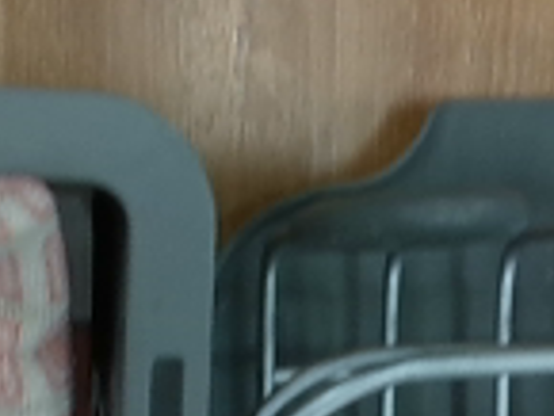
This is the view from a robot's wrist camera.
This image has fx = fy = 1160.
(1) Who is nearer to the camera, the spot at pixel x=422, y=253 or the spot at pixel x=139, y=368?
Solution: the spot at pixel x=139, y=368
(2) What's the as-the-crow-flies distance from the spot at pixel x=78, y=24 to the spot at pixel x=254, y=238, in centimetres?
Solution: 7.7 cm
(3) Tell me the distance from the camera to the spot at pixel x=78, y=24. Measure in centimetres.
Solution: 32.3 cm
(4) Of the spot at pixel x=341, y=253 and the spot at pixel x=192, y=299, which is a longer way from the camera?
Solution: the spot at pixel x=341, y=253
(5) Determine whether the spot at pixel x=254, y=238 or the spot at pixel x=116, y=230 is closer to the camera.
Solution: the spot at pixel x=116, y=230
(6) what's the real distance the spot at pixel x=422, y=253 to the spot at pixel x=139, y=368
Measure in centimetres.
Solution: 12.8 cm
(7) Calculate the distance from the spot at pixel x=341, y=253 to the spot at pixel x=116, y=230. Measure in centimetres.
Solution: 10.1 cm
